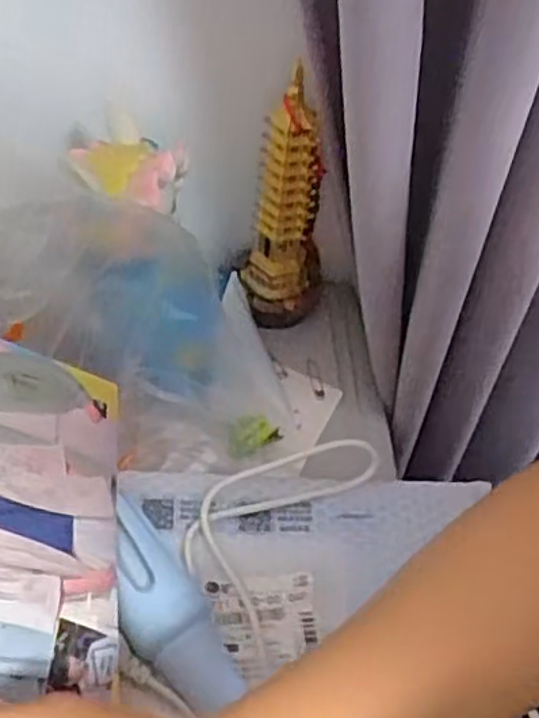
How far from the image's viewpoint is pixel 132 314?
569 millimetres

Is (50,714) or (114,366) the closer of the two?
(50,714)

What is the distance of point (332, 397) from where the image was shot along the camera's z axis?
67.2 cm

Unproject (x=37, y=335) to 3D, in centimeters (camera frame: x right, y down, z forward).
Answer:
(-15.8, -1.5, 54.6)

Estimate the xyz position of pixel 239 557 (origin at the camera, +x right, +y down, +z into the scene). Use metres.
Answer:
(-0.021, 0.134, 0.532)

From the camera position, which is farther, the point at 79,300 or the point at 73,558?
the point at 79,300

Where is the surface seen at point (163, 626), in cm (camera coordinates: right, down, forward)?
(-6.3, 15.8, 46.3)

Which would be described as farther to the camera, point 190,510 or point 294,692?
point 190,510

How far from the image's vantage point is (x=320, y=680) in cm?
32.9

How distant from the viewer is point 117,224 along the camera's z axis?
1.683 ft

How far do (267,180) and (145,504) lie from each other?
258 millimetres

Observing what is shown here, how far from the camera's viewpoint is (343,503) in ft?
1.843

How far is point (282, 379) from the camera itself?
674mm

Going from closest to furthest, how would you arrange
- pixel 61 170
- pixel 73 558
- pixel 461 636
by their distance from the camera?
pixel 461 636 → pixel 73 558 → pixel 61 170

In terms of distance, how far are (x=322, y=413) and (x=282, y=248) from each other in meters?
0.139

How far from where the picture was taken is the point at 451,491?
1.911 ft

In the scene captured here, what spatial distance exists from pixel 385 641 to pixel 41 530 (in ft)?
0.656

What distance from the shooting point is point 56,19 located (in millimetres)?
584

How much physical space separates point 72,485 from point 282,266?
0.965 feet

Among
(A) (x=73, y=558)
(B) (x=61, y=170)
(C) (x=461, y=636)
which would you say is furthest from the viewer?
(B) (x=61, y=170)

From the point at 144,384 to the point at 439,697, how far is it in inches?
13.04

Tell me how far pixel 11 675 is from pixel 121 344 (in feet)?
0.831

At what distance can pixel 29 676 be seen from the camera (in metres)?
0.391
